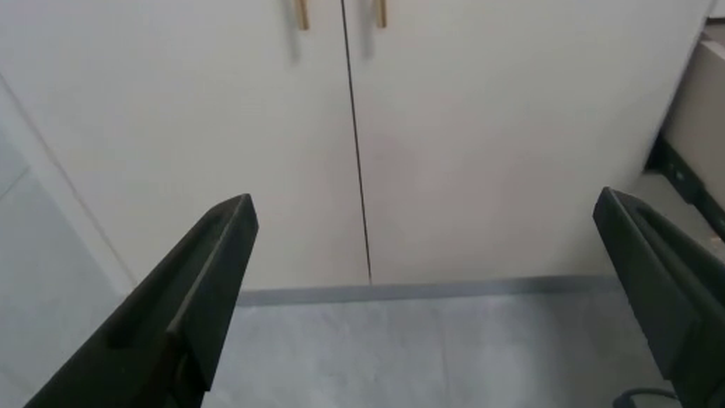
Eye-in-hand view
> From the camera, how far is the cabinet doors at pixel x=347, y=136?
I'd estimate 61.0 centimeters.
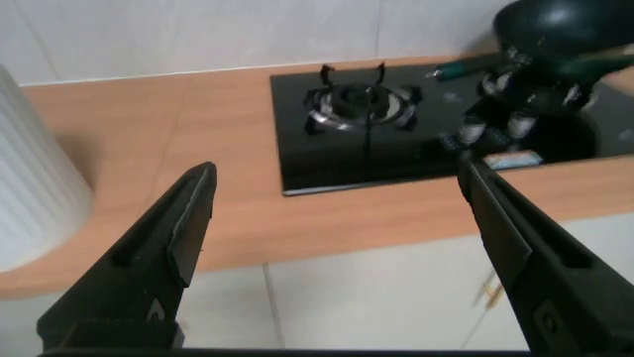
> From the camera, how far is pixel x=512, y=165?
I'd estimate 52.1 centimeters.
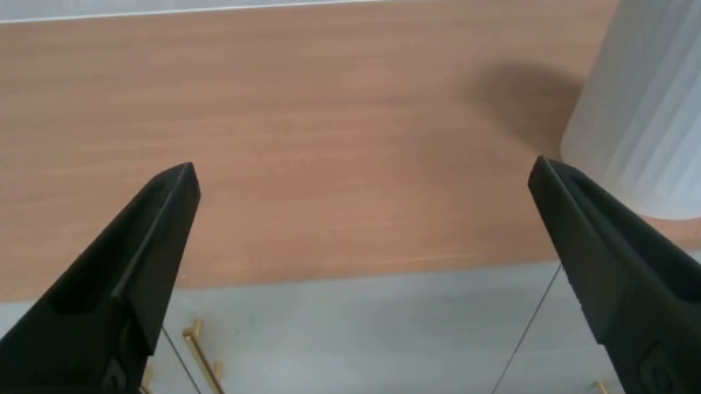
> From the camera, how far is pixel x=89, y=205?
I'd estimate 43.4 centimeters.
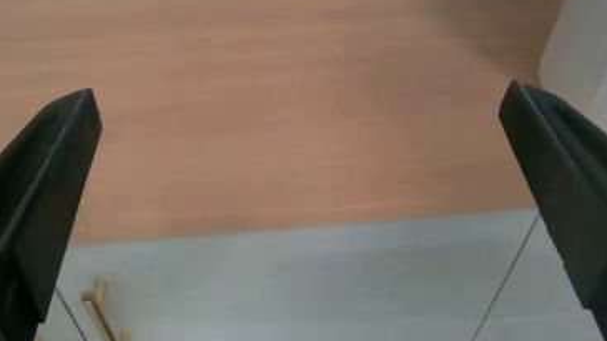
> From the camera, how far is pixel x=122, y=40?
I'd estimate 52.1 centimeters.
